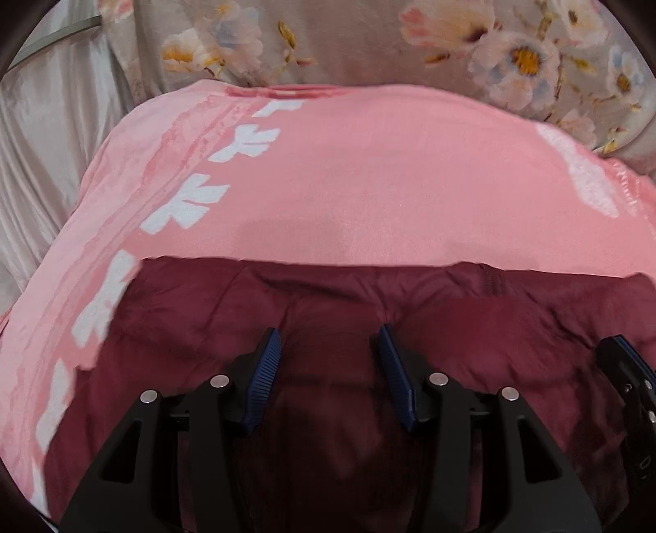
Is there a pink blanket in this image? yes
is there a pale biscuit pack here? no
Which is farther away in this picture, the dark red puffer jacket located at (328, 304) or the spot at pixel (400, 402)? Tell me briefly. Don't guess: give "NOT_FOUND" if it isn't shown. the dark red puffer jacket located at (328, 304)
